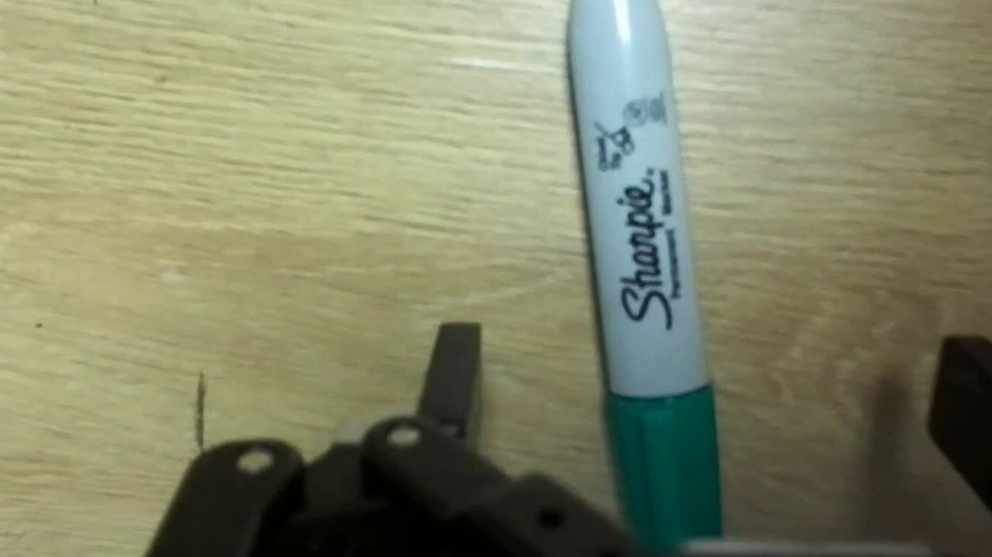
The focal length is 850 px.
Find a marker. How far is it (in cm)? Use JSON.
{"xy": [660, 396], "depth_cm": 18.9}
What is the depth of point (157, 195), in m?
0.197
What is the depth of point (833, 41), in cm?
18.0
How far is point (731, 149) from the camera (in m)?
0.187
